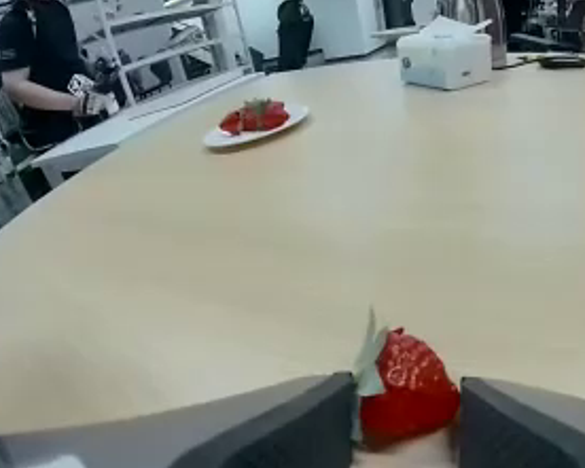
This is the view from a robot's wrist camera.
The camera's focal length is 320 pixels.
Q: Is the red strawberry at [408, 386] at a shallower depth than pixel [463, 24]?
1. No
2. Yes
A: 2. Yes
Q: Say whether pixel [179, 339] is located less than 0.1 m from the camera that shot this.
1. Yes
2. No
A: 2. No
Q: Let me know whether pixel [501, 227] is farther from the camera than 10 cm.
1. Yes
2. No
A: 1. Yes
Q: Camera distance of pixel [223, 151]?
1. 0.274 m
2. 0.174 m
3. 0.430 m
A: 3. 0.430 m
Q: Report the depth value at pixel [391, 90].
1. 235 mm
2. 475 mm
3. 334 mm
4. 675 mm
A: 2. 475 mm
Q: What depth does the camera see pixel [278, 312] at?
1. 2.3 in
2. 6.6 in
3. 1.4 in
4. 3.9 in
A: 2. 6.6 in
